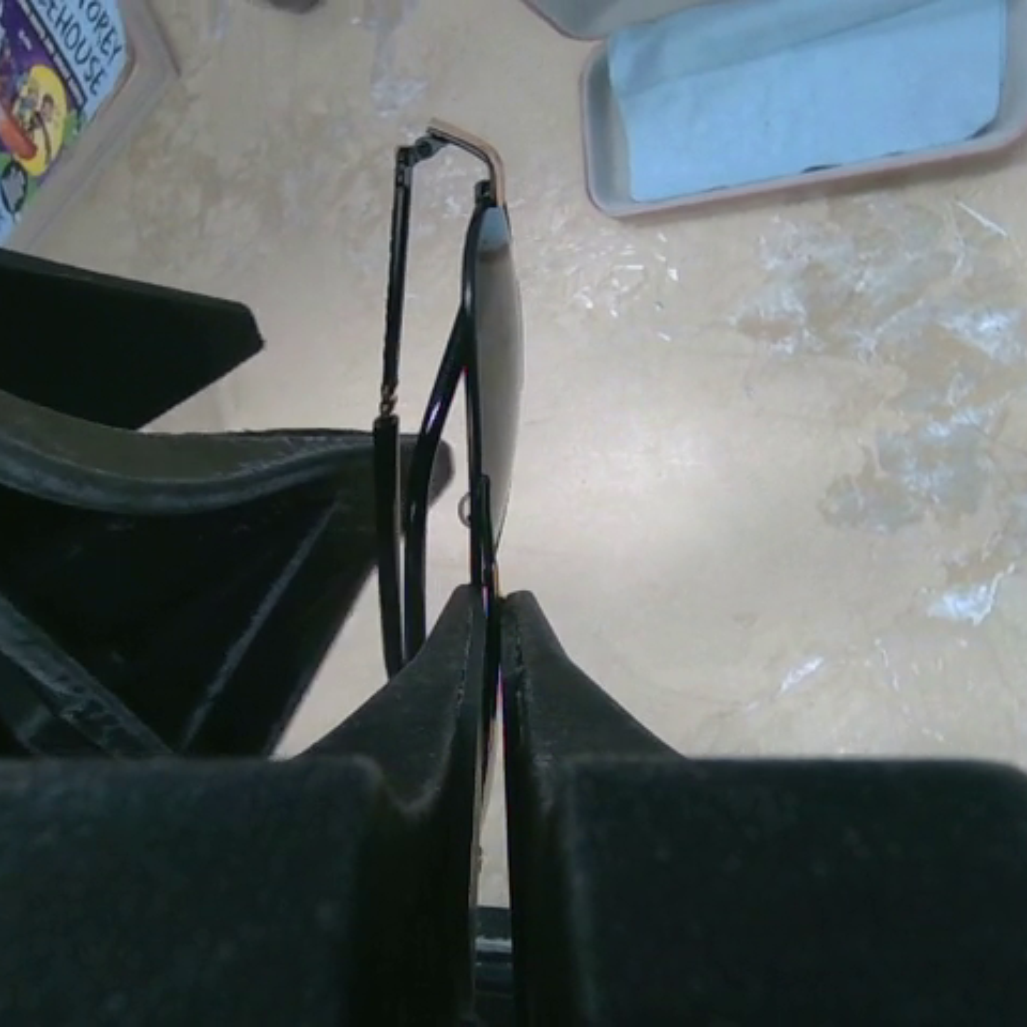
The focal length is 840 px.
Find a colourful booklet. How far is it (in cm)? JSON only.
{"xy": [28, 69], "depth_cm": 49.7}
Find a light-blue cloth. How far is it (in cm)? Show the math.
Pixel: (724, 112)
Endpoints: (621, 115), (1004, 43)
Size in the image = √((1004 − 621)² + (115 − 43)²) = 390 px
True size ≈ 13.7 cm
Depth = focal length × true size ÷ size in the image = 840 × 13.7 ÷ 390 = 29.5 cm
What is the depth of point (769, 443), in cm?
34.4
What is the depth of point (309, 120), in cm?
42.9
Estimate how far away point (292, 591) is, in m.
0.139
